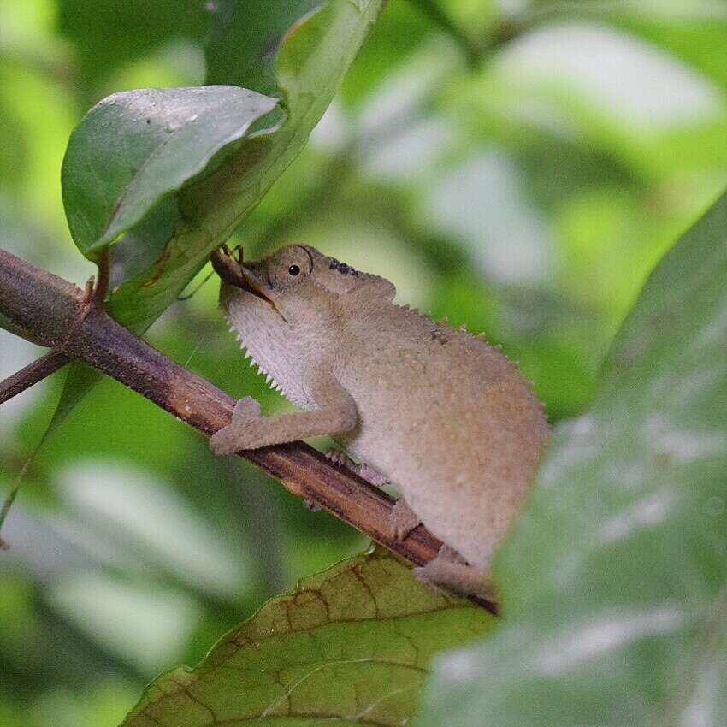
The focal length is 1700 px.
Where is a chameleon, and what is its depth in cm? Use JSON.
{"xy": [387, 401], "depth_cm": 22.5}
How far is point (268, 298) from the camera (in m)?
0.24
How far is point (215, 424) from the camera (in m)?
0.19
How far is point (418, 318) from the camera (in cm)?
23.4
